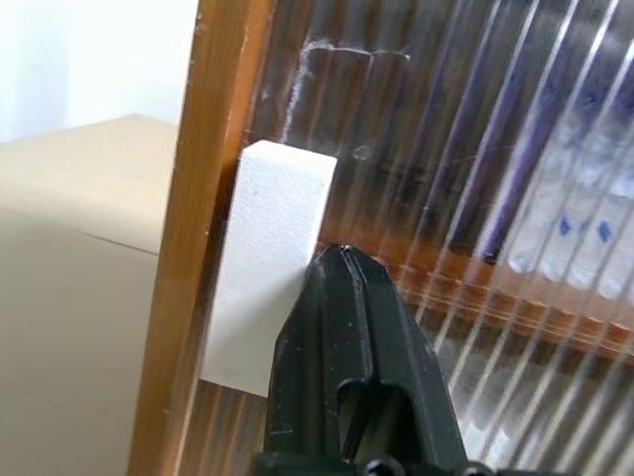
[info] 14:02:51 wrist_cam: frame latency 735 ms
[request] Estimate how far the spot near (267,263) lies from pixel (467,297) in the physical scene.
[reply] I'd say 51 millimeters.
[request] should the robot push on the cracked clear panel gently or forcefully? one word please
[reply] gently
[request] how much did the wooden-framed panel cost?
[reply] i can't tell its price from a photo.
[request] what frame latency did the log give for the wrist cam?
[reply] the log gives a frame latency of 735 ms.
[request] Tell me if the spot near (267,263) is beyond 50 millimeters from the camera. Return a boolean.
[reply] true
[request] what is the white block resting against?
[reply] it's against the ribbed clear panel, right next to the wooden frame.
